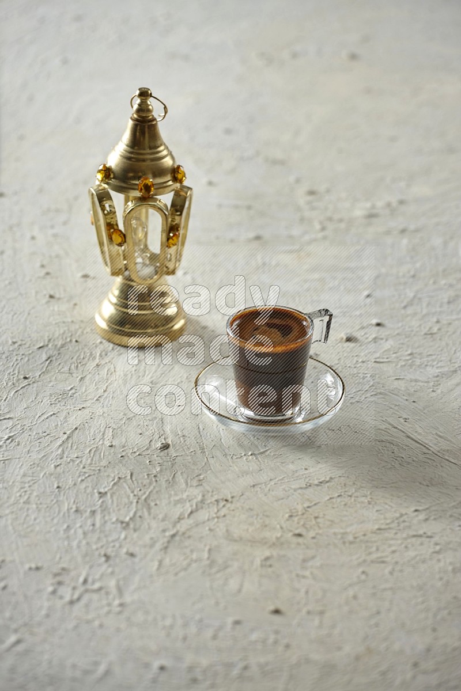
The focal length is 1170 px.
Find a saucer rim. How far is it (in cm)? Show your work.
Pixel: (260, 422)
Edge pixels: (199, 401), (342, 402)
Apparent span = √((342 − 199)² + (402 − 401)²) = 143 px
Physical span ≈ 10.1 cm
Distance from the camera = focal length × physical span ÷ apparent span = 1170 × 10.1 ÷ 143 = 82.6 cm
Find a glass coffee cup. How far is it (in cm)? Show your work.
Pixel: (273, 358)
Edge pixels: (256, 418), (287, 307)
Apparent span = √((287 − 256)² + (418 − 307)²) = 115 px
Physical span ≈ 8.3 cm
Distance from the camera = focal length × physical span ÷ apparent span = 1170 × 8.3 ÷ 115 = 84.4 cm
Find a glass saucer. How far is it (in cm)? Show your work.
Pixel: (231, 412)
Edge pixels: (196, 397), (343, 400)
Apparent span = √((343 − 196)² + (400 − 397)²) = 147 px
Physical span ≈ 10.7 cm
Distance from the camera = focal length × physical span ÷ apparent span = 1170 × 10.7 ÷ 147 = 85.2 cm
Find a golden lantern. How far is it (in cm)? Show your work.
Pixel: (141, 232)
Edge pixels: (139, 344), (143, 87)
Apparent span = √((143 − 139)² + (344 − 87)²) = 257 px
Physical span ≈ 20.2 cm
Distance from the camera = focal length × physical span ÷ apparent span = 1170 × 20.2 ÷ 257 = 92.0 cm
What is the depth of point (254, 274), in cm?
107.7
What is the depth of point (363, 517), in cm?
78.3
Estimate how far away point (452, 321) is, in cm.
100.6
